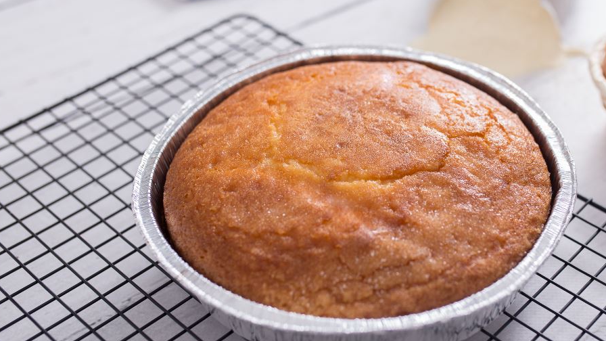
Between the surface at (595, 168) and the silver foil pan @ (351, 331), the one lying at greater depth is the surface at (595, 168).
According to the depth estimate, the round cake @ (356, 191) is 56 cm from the camera.
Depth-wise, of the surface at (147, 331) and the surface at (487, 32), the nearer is the surface at (147, 331).
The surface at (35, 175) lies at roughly 70 cm from the camera.
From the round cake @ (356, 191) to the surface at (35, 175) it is 24 cm.
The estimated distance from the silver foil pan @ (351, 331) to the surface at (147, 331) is 13 cm.
